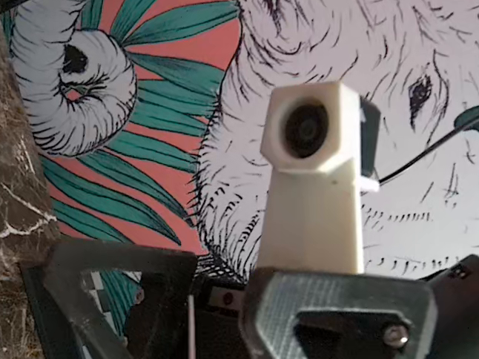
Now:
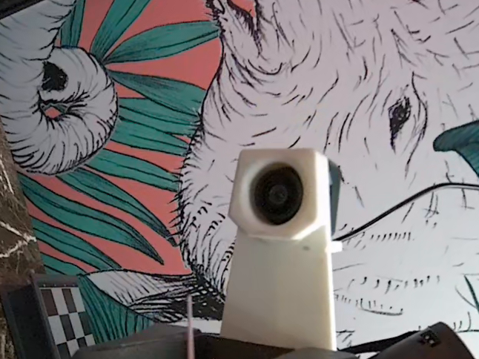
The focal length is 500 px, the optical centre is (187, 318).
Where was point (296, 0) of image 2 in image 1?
out of view
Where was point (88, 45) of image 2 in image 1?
[108, 27]
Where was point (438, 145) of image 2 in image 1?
[459, 123]
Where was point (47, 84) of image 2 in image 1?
[67, 67]
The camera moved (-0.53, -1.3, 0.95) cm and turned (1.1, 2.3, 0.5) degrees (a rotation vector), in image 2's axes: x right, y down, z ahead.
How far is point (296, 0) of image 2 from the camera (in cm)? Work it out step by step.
In image 1: out of view, so can't triangulate
Depth ≈ 64.1 cm
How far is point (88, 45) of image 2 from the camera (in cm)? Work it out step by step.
In image 1: (108, 27)
Lens distortion: small, but non-square pixels can throw off triangulation
Depth ≈ 68.4 cm
